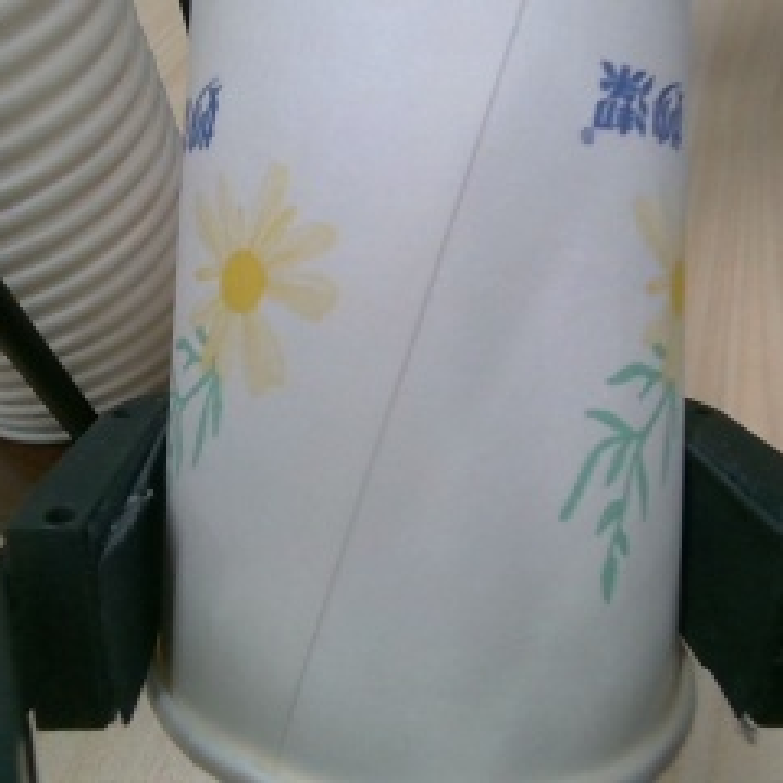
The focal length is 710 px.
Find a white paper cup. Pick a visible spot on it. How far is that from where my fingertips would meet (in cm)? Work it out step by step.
Where the fingertips would meet: pixel (397, 439), depth ~ 11.4 cm
White paper cup: pixel (425, 445), depth ~ 5.5 cm
Ahead = object depth - fingertip depth = 5.5 - 11.4 = -5.9 cm
Right of the fingertips ~ -0.3 cm
Down from the fingertips ~ -0.3 cm
Straight-line distance = sqrt(ahead**2 + right**2 + down**2) = sqrt((-5.9)**2 + (-0.3)**2 + (-0.3)**2) = 5.9 cm
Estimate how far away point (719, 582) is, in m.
0.069
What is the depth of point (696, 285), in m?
0.175
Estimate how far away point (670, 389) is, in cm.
6.1
